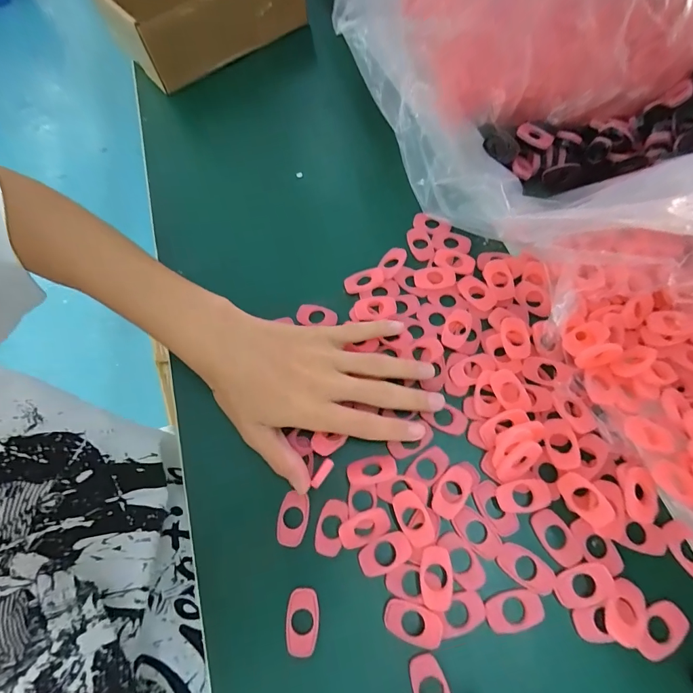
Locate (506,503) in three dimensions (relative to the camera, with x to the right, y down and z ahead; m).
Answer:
(0.101, 0.099, 0.238)

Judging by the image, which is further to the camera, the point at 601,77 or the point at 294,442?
the point at 601,77

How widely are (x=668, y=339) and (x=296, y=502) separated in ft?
0.947

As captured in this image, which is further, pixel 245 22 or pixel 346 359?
pixel 245 22

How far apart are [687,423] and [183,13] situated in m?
0.593

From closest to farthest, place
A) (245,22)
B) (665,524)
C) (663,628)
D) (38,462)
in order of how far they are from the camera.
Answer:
(663,628), (665,524), (38,462), (245,22)

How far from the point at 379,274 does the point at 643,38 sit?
30.5 cm

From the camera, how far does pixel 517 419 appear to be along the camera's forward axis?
24.6 cm

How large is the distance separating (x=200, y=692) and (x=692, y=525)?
0.388 metres

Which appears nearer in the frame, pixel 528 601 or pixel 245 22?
pixel 528 601

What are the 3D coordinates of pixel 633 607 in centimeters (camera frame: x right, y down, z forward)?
(16.2, 14.7, 21.3)

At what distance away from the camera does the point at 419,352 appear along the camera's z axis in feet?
0.940

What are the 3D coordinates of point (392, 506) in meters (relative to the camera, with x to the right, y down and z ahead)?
(0.030, 0.102, 0.243)

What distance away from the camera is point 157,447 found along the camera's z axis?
33.7cm

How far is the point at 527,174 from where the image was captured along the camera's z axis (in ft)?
1.157

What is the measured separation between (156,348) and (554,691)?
70.6cm

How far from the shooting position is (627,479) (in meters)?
0.237

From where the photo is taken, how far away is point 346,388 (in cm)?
25.5

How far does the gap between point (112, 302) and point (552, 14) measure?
426mm

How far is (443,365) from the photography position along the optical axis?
0.915 ft

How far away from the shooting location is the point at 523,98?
0.354 m

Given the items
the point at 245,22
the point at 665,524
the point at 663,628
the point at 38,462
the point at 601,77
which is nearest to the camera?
the point at 663,628

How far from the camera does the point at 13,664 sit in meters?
0.231
